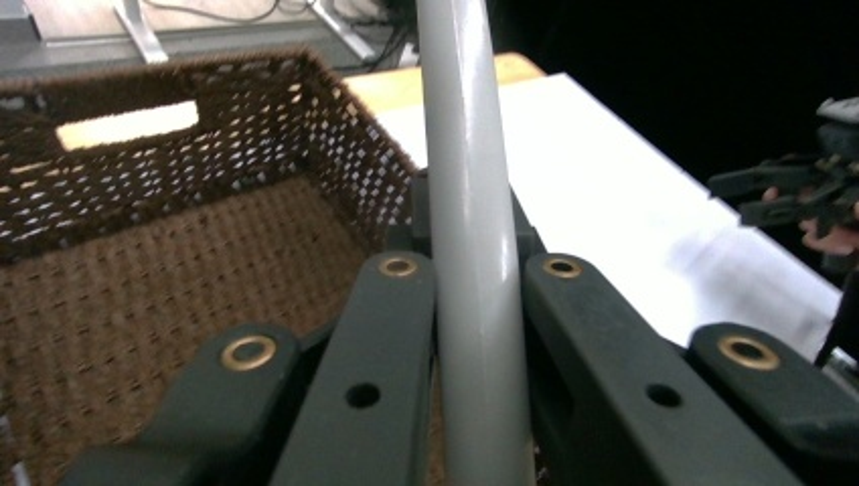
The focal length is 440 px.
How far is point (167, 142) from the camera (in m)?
0.31
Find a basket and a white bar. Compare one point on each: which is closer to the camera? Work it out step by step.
Basket: pixel (189, 231), depth ≈ 33.9 cm
White bar: pixel (485, 379), depth ≈ 7.8 cm
Compare the depths: 7.8 < 33.9
Closer: white bar
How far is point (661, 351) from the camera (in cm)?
6.1
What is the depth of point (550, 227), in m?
0.48
